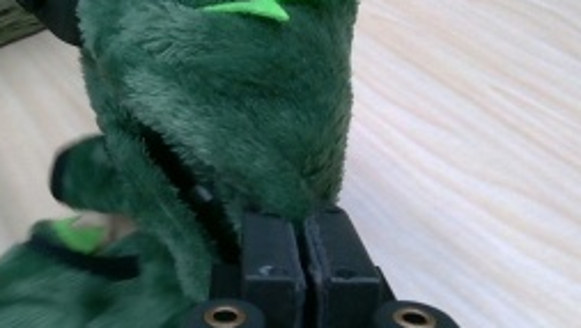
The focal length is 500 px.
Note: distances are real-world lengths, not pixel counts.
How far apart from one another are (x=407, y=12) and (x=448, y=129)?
0.114 meters

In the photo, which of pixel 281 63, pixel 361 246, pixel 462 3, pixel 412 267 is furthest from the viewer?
pixel 462 3

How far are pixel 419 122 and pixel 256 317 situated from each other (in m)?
0.244

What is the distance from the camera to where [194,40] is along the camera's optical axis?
0.385 feet

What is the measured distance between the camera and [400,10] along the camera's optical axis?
1.207ft

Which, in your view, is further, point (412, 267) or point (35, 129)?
point (35, 129)

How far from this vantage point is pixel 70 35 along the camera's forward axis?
151 mm

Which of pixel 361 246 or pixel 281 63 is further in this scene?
pixel 281 63

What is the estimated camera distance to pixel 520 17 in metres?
0.365

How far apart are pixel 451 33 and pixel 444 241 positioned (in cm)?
16.8

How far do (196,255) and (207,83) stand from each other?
0.040 m

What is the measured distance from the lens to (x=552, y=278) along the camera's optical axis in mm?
233

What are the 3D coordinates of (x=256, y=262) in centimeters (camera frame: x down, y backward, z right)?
(1.6, -7.9, -0.6)

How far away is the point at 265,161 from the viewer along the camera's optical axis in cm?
9.7

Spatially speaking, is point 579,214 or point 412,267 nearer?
point 412,267

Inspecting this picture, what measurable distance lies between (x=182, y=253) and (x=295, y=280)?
2.03 inches

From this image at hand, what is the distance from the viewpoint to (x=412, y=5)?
0.372 metres

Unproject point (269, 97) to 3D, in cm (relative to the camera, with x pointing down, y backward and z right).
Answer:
(-1.3, -9.9, -0.4)

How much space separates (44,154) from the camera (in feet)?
0.898

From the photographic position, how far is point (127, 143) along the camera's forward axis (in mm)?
107

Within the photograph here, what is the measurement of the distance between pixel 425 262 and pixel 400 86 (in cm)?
12.2

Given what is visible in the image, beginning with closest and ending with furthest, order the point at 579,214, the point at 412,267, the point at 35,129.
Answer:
the point at 412,267 < the point at 579,214 < the point at 35,129

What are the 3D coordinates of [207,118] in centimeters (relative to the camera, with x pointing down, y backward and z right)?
(-0.9, -9.5, -1.6)
